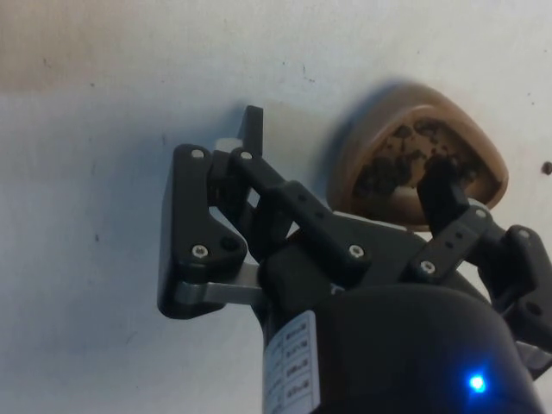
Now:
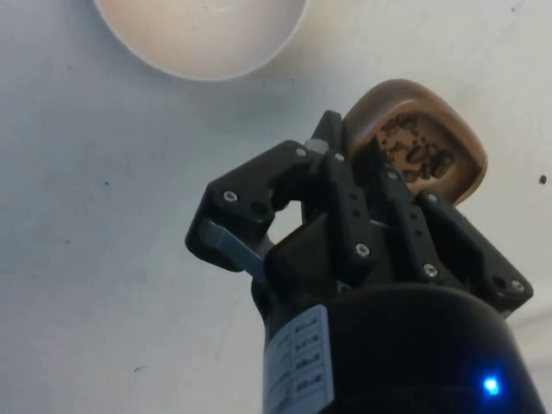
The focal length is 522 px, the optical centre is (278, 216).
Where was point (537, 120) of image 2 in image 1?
[521, 81]
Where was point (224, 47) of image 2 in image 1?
out of view
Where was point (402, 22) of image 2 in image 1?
out of view
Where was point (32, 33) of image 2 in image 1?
out of view
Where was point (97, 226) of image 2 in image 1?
out of view
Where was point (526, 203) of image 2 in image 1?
[525, 203]
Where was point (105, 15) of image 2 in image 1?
out of view
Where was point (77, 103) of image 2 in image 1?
out of view
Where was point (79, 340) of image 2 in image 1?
out of view
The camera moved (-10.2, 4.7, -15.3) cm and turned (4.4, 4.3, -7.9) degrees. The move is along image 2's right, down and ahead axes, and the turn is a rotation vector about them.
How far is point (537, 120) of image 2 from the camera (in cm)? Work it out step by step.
Same point in image 1: (521, 81)
Lens distortion: small
Without the rotation = (521, 81) rotated by (-4.4, -4.3, 7.9) degrees = (485, 157)
Disparity in x = 485 - 537 = -52 px
Pixels from centre = 485 - 278 = 207 px
Depth = (focal length * move right - pixels from centre * move ahead) / disparity = (522 * (-10.2) - 207 * (-15.3)) / (-52) = (-5324.4 - (-3167.1)) / (-52) = -2157.3 / (-52) = 41.5 cm
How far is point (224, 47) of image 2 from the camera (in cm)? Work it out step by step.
Same point in image 1: out of view, so can't triangulate
Estimated depth: about 32.9 cm
